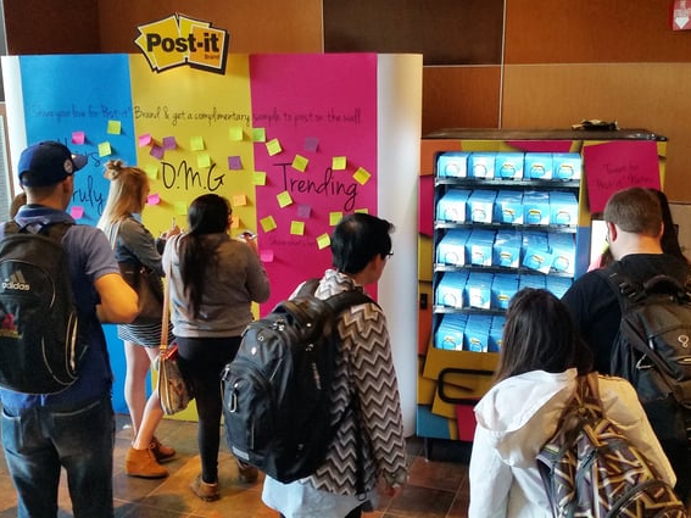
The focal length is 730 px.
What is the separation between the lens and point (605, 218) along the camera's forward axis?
91.9 inches

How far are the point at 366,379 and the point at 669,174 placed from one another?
266 centimetres

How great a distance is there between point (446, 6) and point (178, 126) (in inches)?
64.3

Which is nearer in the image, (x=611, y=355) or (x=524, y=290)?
(x=524, y=290)

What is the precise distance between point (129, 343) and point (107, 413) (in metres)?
1.22

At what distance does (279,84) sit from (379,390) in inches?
81.7

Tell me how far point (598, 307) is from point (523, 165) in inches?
49.4

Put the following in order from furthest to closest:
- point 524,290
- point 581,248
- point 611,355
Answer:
point 581,248 > point 611,355 > point 524,290

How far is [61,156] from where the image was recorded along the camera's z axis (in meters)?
2.18

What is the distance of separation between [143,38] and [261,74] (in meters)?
0.61

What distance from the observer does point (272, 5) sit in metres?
4.41

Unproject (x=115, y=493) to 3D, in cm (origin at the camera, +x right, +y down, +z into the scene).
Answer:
(-108, 109, 341)

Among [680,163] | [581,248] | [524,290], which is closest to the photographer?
[524,290]

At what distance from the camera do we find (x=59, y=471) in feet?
7.72

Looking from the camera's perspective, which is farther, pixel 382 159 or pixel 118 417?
pixel 118 417

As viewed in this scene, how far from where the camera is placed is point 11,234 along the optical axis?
2.12 meters

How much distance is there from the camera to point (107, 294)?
2130 mm

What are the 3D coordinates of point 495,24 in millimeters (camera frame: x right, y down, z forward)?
(831, -1297, 4046)

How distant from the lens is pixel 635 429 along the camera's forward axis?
1629mm

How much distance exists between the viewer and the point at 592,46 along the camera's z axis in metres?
3.92

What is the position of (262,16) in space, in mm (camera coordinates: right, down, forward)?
(-506, -1481, 4451)

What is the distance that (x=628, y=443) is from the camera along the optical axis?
4.99 feet

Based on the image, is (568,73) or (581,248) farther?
(568,73)
